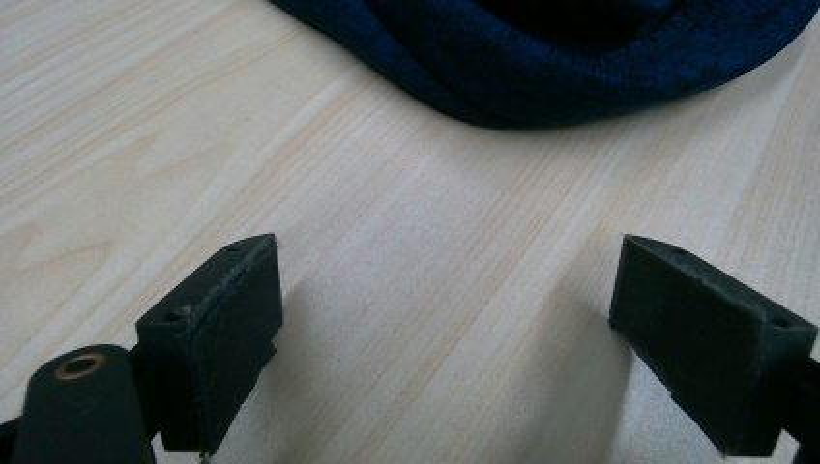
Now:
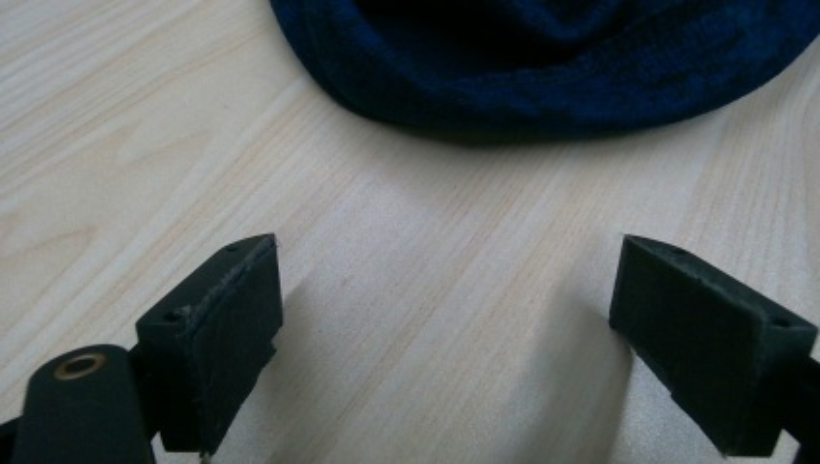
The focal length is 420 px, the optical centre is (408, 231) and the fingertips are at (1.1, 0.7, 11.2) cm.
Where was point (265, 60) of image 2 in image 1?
[289, 72]
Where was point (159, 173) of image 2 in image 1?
[178, 186]
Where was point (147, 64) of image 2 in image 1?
[170, 72]
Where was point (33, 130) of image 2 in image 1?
[54, 138]
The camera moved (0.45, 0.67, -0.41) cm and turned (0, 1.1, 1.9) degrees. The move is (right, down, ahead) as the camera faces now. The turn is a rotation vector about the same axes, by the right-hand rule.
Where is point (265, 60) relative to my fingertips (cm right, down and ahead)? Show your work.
In image 1: (289, 72)
Lens distortion: small
With the camera's turn undone = (289, 72) rotated by (0, -1.1, -1.9) degrees = (275, 75)
Parallax in y = 75 - 60 = 15 px
Pixels from centre = 75 - 231 = -156 px
Depth = (focal length * move down - pixels from centre * move ahead) / parallax = (420 * 0.67 - (-156) * (-0.41)) / 15 = (281.4 - 63.96) / 15 = 217.44 / 15 = 14.5 cm
Right of the camera = (x - centre x) * depth / focal length = (265 - 408) * 14.5 / 420 = -4.9 cm
Down from the camera = (y - centre y) * depth / focal length = (60 - 231) * 14.5 / 420 = -5.9 cm
Offset = (right, down, depth) - fingertips = (-4.9, -5.9, 14.5) - (1.1, 0.7, 11.2) = (-6.0, -6.6, 3.3) cm
If I closed now, would that point be between the fingertips? no
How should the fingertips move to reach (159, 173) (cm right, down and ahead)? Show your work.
In image 1: (178, 186)
Lens distortion: small
With the camera's turn undone = (178, 186) rotated by (0, -1.1, -1.9) degrees = (166, 193)
Parallax in y = 193 - 173 = 20 px
Pixels from centre = 193 - 231 = -38 px
Depth = (focal length * move down - pixels from centre * move ahead) / parallax = (420 * 0.67 - (-38) * (-0.41)) / 20 = (281.4 - 15.58) / 20 = 265.82 / 20 = 13.3 cm
Right of the camera = (x - centre x) * depth / focal length = (159 - 408) * 13.3 / 420 = -7.9 cm
Down from the camera = (y - centre y) * depth / focal length = (173 - 231) * 13.3 / 420 = -1.8 cm
Offset = (right, down, depth) - fingertips = (-7.9, -1.8, 13.3) - (1.1, 0.7, 11.2) = (-9.0, -2.5, 2.1) cm
If I closed now, would that point be between the fingertips? no
